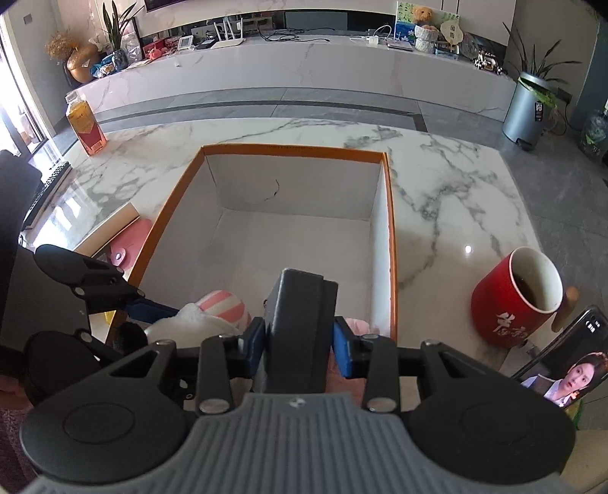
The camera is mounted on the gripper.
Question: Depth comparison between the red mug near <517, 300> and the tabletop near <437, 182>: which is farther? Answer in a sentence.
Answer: When the red mug near <517, 300> and the tabletop near <437, 182> are compared by camera distance, the farther is the tabletop.

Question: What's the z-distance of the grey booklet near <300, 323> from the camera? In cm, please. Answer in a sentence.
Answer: The grey booklet near <300, 323> has a depth from the camera of 12.5 cm.

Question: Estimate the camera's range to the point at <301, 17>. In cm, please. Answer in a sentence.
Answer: The estimated depth of the point at <301, 17> from the camera is 136.6 cm.

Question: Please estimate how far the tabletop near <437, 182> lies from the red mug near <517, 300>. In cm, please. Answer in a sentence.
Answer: The straight-line distance between the tabletop near <437, 182> and the red mug near <517, 300> is 27.3 cm.

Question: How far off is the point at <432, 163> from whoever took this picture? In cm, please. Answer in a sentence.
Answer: As far as I can tell, the point at <432, 163> is 45.4 cm from the camera.

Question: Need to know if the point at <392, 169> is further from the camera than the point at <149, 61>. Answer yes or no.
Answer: no

